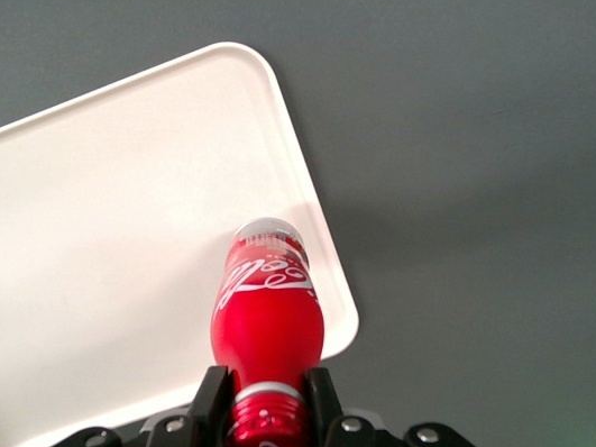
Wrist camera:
pixel <384, 372> depth (from camera) - 39.1 cm
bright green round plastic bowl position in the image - no bright green round plastic bowl visible
can see the coke bottle - yes
pixel <293, 66> depth from viewpoint - 31.4 cm
